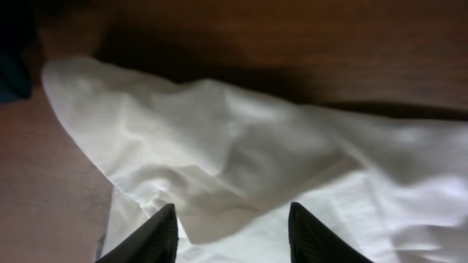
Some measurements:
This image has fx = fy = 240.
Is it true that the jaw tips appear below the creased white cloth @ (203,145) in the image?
Yes.
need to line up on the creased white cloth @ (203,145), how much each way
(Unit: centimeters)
Roughly 1.6 cm left and 0.9 cm up.
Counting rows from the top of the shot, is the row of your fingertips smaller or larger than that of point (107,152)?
The row number is larger for the fingertips.
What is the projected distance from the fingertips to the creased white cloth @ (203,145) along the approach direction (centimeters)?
I'd say 4.1 cm.
